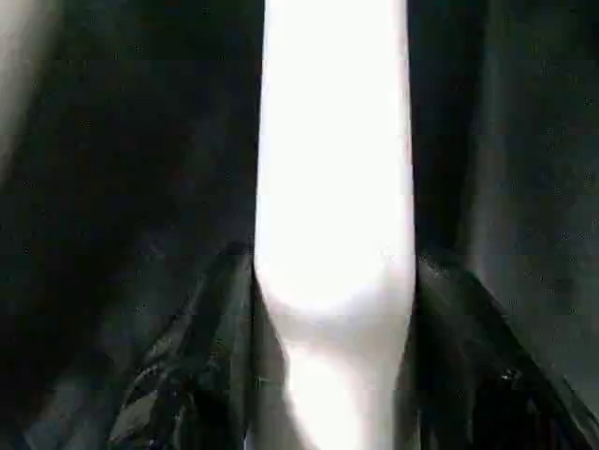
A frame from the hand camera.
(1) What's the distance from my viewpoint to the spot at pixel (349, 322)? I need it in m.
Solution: 0.09 metres
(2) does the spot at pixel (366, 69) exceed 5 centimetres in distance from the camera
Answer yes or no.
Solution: yes
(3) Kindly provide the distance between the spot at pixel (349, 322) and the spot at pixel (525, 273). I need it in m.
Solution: 0.12 metres
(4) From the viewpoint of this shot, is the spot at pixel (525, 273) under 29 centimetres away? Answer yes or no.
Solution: yes
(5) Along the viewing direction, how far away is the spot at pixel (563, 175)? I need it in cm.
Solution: 19 centimetres
